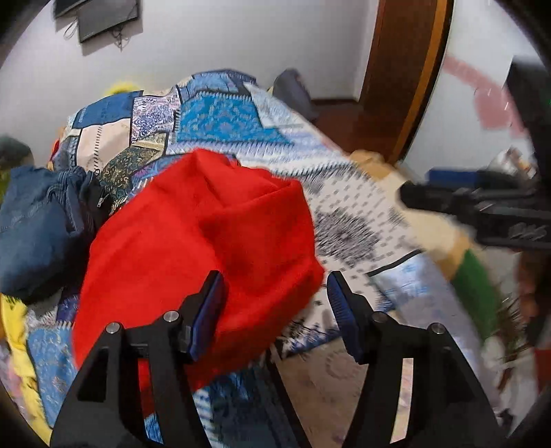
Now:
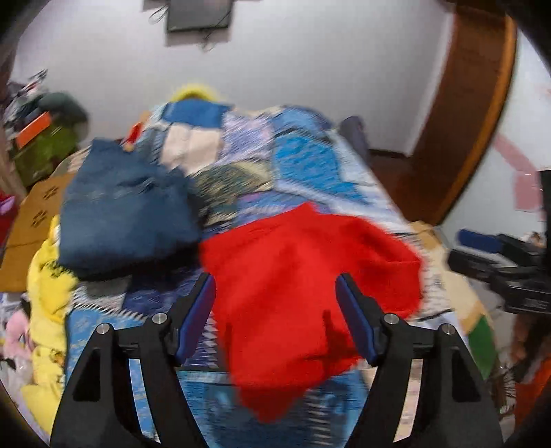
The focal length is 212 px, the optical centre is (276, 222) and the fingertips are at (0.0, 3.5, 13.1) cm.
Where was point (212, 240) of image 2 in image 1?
[102, 228]
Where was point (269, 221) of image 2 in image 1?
[144, 190]
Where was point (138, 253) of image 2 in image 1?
[44, 262]
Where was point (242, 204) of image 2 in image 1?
[135, 180]
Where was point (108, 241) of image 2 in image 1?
[23, 258]
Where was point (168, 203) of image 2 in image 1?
[66, 205]
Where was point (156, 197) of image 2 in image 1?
[57, 203]
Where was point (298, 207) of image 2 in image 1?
[173, 165]
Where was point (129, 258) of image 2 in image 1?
[41, 269]
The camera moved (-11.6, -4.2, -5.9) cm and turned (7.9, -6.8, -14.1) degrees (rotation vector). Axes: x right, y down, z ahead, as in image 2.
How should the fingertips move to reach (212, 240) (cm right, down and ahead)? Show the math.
In image 1: (102, 228)
Lens distortion: too large to triangulate
Depth ≈ 31.3 cm
Right of the camera ≈ -9.8 cm
Down from the camera ≈ 2.8 cm
Offset = (right, down, depth) - fingertips = (-9.8, 2.8, 31.3) - (0.0, 3.5, 13.1) = (-9.8, -0.7, 18.2) cm
Between the fingers? no
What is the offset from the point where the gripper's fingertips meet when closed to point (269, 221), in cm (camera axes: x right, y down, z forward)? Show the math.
In image 1: (144, 190)
Lens distortion: too large to triangulate
Depth ≈ 33.4 cm
Right of the camera = (x - centre x) × depth / focal length = (269 - 276) × 33.4 / 212 = -1.1 cm
Down from the camera = (y - centre y) × depth / focal length = (221 - 222) × 33.4 / 212 = -0.2 cm
Offset = (right, down, depth) - fingertips = (-1.1, -0.2, 33.4) - (0.0, 3.5, 13.1) = (-1.1, -3.7, 20.3) cm
Between the fingers? no
